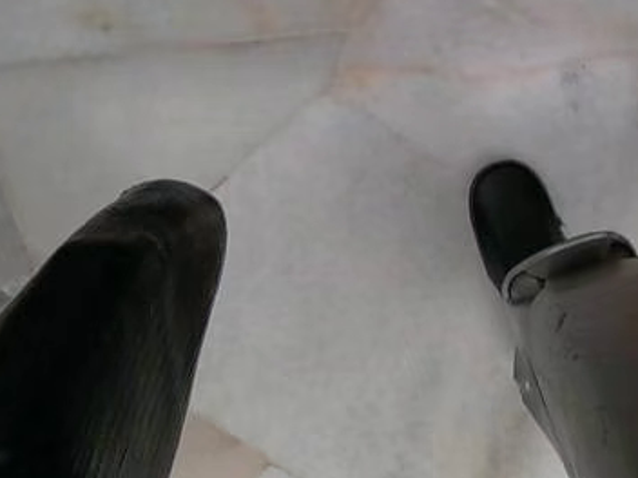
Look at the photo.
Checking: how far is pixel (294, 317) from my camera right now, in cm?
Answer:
67.3
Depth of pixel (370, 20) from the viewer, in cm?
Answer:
61.6
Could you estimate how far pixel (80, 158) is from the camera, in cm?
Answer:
68.2
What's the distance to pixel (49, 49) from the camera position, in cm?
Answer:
66.7
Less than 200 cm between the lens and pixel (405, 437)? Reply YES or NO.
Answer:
YES
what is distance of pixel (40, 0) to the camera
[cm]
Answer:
65.9
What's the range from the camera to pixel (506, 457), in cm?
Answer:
66.4
